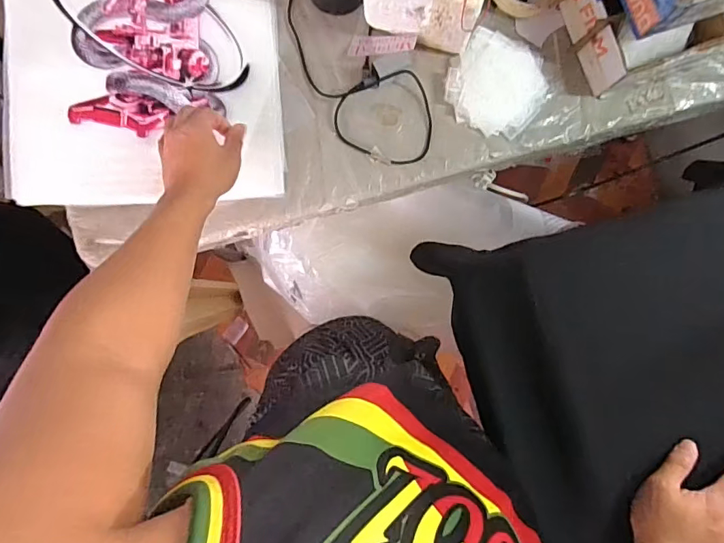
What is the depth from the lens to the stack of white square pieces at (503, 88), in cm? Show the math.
Edges: (525, 43), (468, 127)
Physical size across the line of sight ≈ 13.6 cm
Size in the image = sqrt((525 - 468)^2 + (127 - 43)^2) = 102 px
Focal length ≈ 470 px
Depth = focal length * physical size / size in the image = 470 * 13.6 / 102 = 62.7 cm
